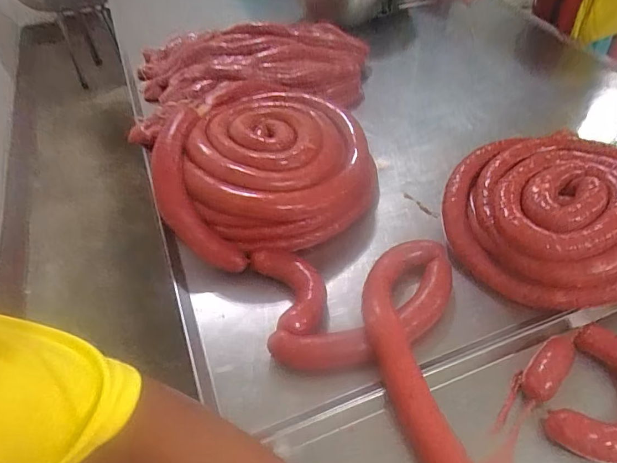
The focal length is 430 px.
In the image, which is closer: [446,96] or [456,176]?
[456,176]

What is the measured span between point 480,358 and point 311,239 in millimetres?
287

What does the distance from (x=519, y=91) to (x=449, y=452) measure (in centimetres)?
76.6

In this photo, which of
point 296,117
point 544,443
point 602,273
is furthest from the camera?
point 296,117

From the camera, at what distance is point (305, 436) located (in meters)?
0.453

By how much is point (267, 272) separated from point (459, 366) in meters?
0.286

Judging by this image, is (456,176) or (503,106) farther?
(503,106)

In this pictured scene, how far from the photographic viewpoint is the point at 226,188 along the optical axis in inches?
23.98

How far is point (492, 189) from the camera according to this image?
60.8cm

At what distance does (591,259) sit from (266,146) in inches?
17.71

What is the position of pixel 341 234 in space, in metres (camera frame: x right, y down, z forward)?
(0.052, 0.005, 0.676)

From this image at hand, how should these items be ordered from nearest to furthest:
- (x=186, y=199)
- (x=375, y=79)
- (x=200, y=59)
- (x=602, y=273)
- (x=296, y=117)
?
1. (x=602, y=273)
2. (x=186, y=199)
3. (x=296, y=117)
4. (x=200, y=59)
5. (x=375, y=79)

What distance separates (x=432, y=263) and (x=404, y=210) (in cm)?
15.2

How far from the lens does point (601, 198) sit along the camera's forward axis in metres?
0.540

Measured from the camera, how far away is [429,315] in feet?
1.784

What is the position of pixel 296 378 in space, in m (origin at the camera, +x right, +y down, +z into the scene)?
(-0.015, 0.176, 0.510)

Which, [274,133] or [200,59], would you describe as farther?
[200,59]

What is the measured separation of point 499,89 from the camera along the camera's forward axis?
915 millimetres

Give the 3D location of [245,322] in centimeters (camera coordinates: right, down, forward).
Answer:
(-8.5, 12.3, 58.3)

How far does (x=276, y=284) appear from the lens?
606 millimetres

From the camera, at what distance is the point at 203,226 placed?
626mm

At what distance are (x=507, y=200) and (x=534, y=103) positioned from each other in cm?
41.6

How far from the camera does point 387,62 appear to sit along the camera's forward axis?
1.027m
